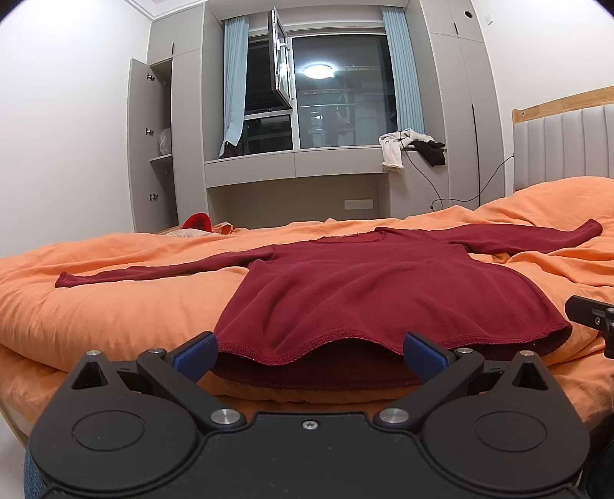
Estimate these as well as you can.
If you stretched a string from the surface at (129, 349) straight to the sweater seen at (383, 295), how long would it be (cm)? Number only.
30.3
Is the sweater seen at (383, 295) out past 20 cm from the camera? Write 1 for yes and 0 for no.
1
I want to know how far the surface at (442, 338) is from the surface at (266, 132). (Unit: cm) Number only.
301.3
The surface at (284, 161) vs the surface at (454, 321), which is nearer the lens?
surface at (454, 321)
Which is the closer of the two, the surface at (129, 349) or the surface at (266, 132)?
surface at (129, 349)
